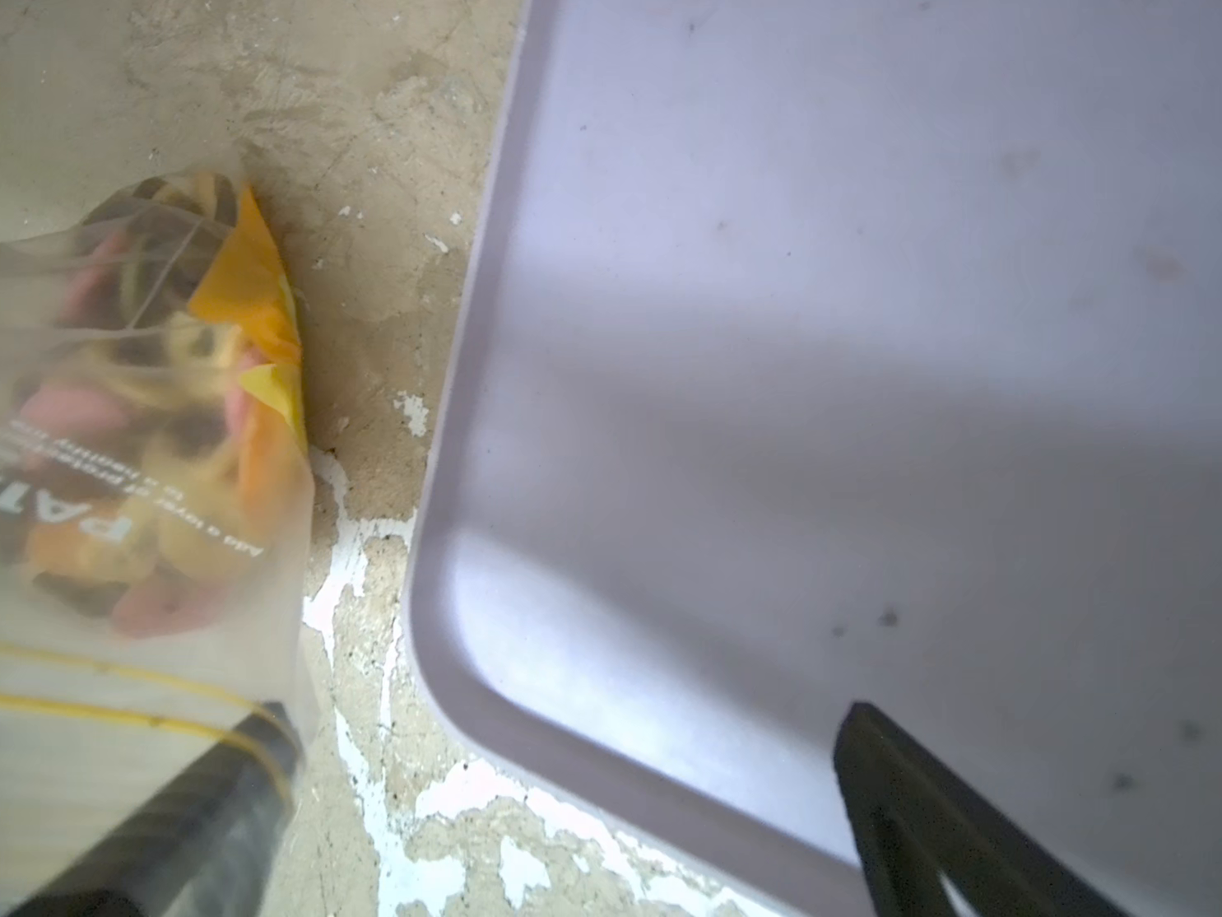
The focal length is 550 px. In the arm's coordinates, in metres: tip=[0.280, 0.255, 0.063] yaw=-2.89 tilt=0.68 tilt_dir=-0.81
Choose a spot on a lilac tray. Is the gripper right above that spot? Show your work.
Lilac tray: at (899, 407)
Spot straight below the gripper: (639, 656)
Gap right in the image ≈ 0.061 m
Gap up in the image ≈ 0.057 m
Image right, in the arm's axes = (cos(yaw), sin(yaw)) = (cos(-2.89), sin(-2.89)) = (-0.969, -0.249)
Image up, in the arm's axes = (-sin(yaw), cos(yaw)) = (0.249, -0.969)
Move = gap right · image right + gap up · image up = 0.061 · (-0.969, -0.249) + 0.057 · (0.249, -0.969) = (-0.045, -0.070) m
Goal = tip + move = (0.280, 0.255) + (-0.045, -0.070) = (0.235, 0.185) m
Distance to move = √((-0.045)² + (-0.070)²) = 0.083 m
Lined up (within 0.02 m)? 0.083 ≥ 0.02, so no
